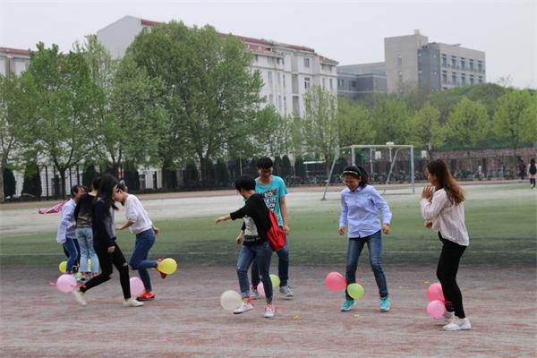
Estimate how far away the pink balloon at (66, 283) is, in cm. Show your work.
Edges: (56, 283), (77, 283)
Real size ≈ 29.1 cm
Size in pixels = 77 - 56 = 21 px
Focal length ≈ 820 px
Depth = focal length × real size / size in pixels = 820 × 29.1 / 21 = 1136.3 cm
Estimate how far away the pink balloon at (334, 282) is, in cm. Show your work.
Edges: (325, 281), (345, 281)
Real size ≈ 24.7 cm
Size in pixels = 345 - 325 = 20 px
Depth = focal length × real size / size in pixels = 820 × 24.7 / 20 = 1012.7 cm
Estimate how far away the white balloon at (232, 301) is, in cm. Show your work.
Edges: (231, 289), (231, 312)
Real size ≈ 26.0 cm
Size in pixels = 312 - 289 = 23 px
Depth = focal length × real size / size in pixels = 820 × 26.0 / 23 = 927.0 cm
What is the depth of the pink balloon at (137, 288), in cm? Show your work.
Edges: (137, 276), (137, 297)
Real size ≈ 27.1 cm
Size in pixels = 297 - 276 = 21 px
Depth = focal length × real size / size in pixels = 820 × 27.1 / 21 = 1058.2 cm
